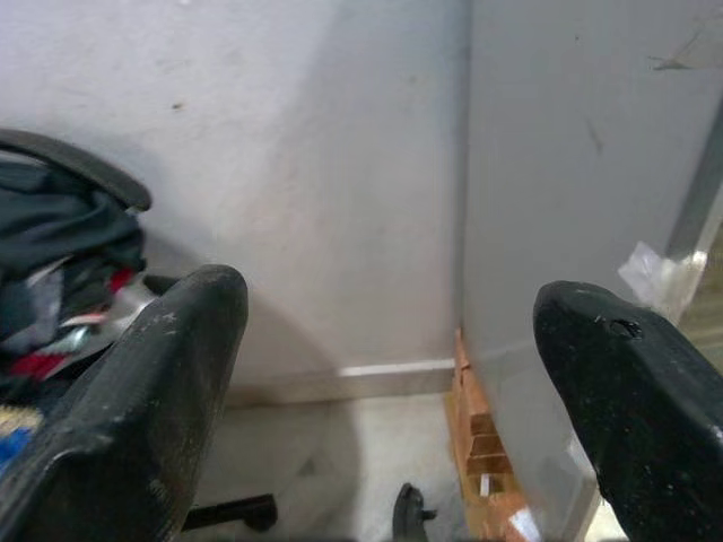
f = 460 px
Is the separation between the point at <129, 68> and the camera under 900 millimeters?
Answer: yes
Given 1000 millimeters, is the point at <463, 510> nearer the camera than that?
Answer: yes
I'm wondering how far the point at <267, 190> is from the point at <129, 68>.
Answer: approx. 250 millimeters
